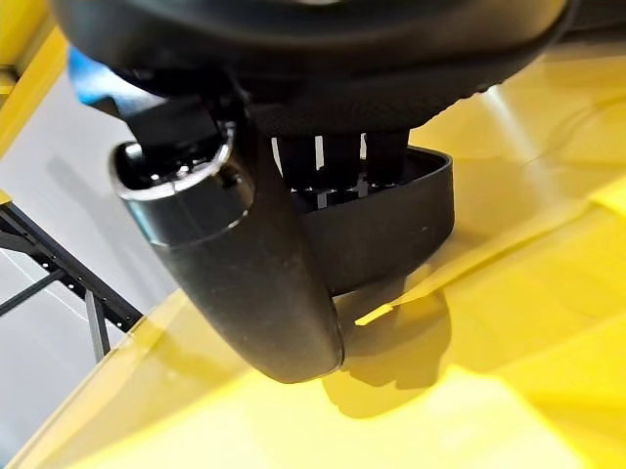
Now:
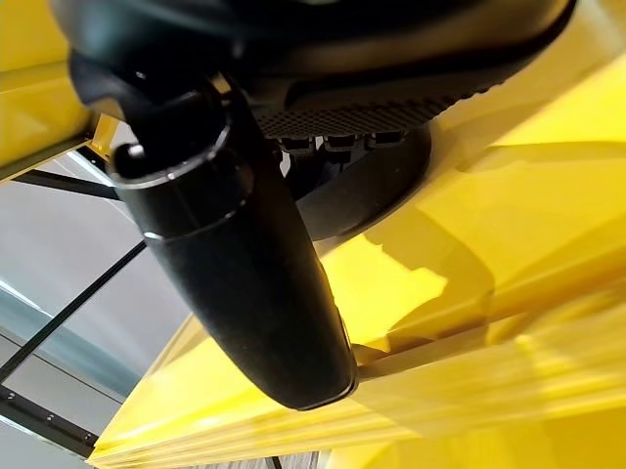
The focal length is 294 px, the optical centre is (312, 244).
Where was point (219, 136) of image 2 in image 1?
on the gripper
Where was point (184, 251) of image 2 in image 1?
on the gripper
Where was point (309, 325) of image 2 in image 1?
on the gripper
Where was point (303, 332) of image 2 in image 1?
on the gripper
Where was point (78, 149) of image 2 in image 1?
out of view
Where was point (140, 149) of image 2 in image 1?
on the gripper
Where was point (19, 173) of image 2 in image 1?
out of view
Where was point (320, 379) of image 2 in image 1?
on the gripper
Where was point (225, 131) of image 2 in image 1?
on the gripper
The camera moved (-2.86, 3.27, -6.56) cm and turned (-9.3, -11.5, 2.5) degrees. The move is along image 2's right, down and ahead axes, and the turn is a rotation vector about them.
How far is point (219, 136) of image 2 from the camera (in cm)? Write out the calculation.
Match in image 1: it moves with the camera, so can't triangulate
Depth by eye ~ 4.7 cm
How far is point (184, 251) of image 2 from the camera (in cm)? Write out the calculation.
Match in image 1: it moves with the camera, so can't triangulate
Depth by eye ~ 5.2 cm
